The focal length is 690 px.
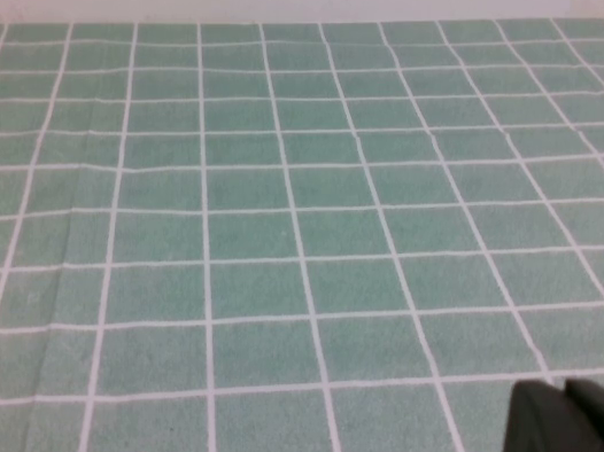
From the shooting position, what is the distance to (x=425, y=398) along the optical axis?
302 millimetres

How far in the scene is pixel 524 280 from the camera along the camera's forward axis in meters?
0.37

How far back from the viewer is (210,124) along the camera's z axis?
0.46 metres

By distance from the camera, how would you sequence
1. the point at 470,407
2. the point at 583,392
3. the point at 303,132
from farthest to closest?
the point at 303,132
the point at 470,407
the point at 583,392

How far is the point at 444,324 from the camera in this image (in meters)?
0.34

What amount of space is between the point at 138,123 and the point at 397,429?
0.886ft

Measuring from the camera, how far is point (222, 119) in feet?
1.54

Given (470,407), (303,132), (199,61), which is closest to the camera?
(470,407)

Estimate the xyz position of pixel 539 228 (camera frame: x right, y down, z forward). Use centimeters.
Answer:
(13.5, 0.2, 40.4)

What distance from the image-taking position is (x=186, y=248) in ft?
1.20

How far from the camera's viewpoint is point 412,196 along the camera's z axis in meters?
0.42

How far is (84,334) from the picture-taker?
1.026 feet

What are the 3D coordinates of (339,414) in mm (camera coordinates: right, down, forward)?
(16, 80, 291)

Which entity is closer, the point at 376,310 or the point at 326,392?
the point at 326,392

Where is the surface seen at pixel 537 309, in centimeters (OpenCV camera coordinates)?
(11.8, 4.2, 35.3)

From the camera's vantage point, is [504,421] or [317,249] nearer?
[504,421]

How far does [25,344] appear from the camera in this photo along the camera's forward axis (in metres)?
0.31

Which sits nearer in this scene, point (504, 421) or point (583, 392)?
point (583, 392)

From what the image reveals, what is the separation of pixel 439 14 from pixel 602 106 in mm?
172

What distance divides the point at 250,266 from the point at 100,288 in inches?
2.99

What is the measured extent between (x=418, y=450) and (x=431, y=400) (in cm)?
2.6

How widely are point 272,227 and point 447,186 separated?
0.12m

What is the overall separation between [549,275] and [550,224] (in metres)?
0.05
